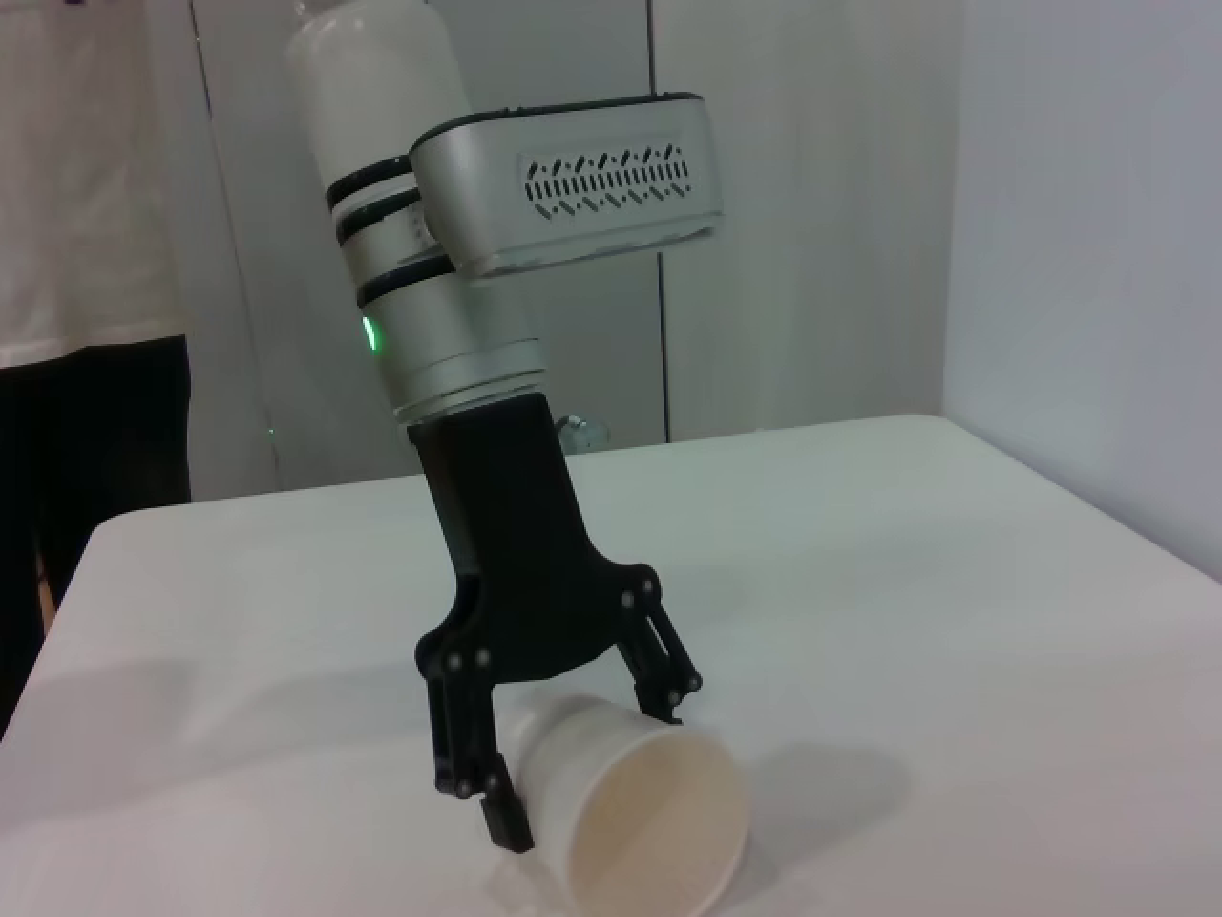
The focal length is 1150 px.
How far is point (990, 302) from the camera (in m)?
0.851
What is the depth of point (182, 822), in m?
0.489
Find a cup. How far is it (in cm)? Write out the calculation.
Position in the image: (623, 805)
Opposite edges: (526, 805), (749, 805)
Apparent size = 749 - 526 = 223 px
Real size ≈ 8.3 cm
Depth = focal length * real size / apparent size = 1150 * 8.3 / 223 = 42.8 cm
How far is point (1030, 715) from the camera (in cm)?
54.0
